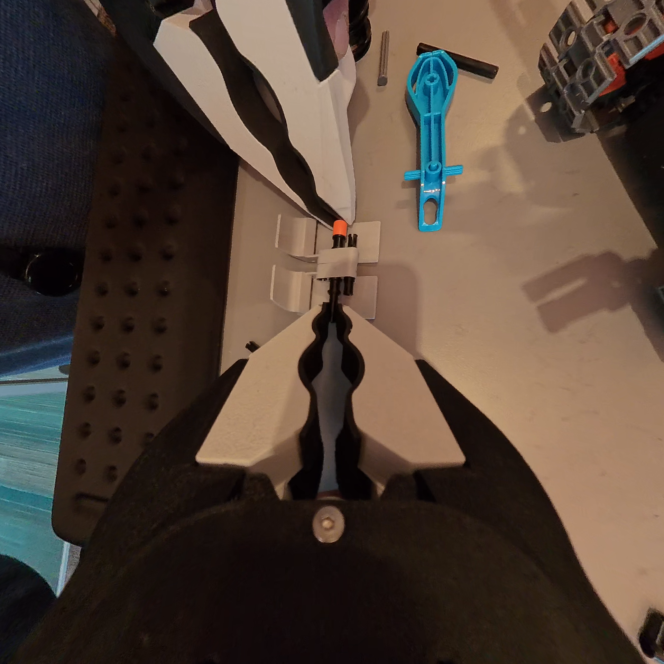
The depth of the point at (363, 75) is 6.6 inches.
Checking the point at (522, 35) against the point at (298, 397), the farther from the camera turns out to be the point at (522, 35).
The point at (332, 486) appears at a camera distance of 5.9 inches.
